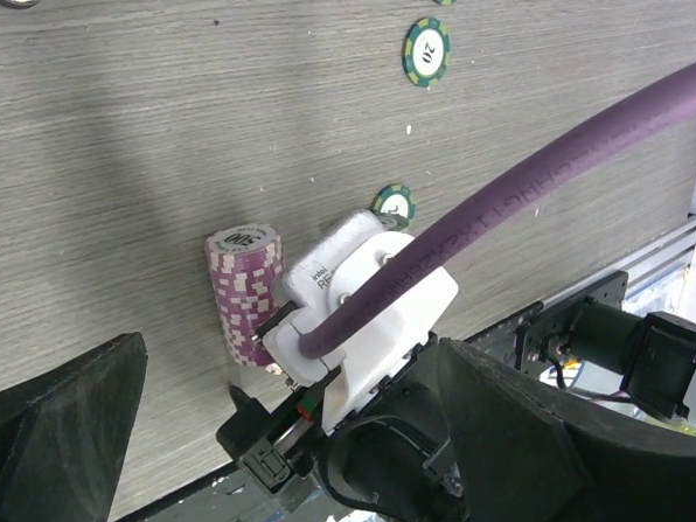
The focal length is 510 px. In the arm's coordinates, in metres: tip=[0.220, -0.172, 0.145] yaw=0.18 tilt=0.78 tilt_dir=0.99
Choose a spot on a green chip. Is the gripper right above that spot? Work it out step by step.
Green chip: at (426, 41)
Going straight down, the gripper lands at: (140, 246)
Error right in the picture ≈ 0.187 m
Error up in the picture ≈ 0.104 m
Picture right, in the arm's axes = (cos(yaw), sin(yaw)) = (cos(0.18), sin(0.18)) = (0.984, 0.179)
Picture up, in the arm's axes = (-sin(yaw), cos(yaw)) = (-0.179, 0.984)
Move = error right * picture right + error up * picture up = 0.187 * (0.984, 0.179) + 0.104 * (-0.179, 0.984) = (0.165, 0.136) m
Target = tip + move = (0.220, -0.172) + (0.165, 0.136) = (0.385, -0.036) m
Distance to move = sqrt(0.165^2 + 0.136^2) = 0.214 m
Lined up (within 0.02 m)? 0.214 >= 0.02, so no
